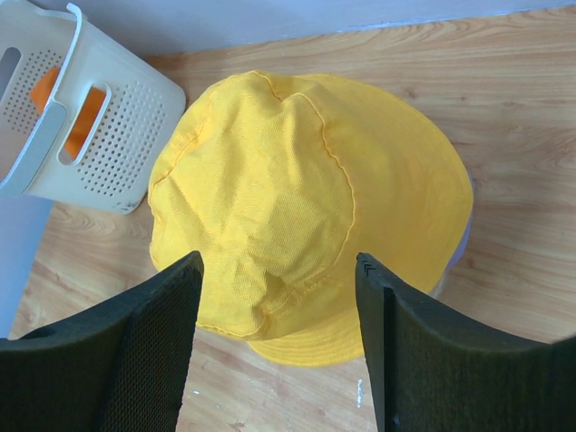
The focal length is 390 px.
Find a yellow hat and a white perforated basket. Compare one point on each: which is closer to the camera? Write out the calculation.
Yellow hat: at (308, 175), depth ≈ 18.7 cm
White perforated basket: at (6, 146), depth ≈ 73.0 cm
Compare the depths: 18.7 < 73.0
Answer: yellow hat
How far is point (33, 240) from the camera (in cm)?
79.6
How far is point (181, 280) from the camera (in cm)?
12.0
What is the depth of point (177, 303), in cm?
11.6
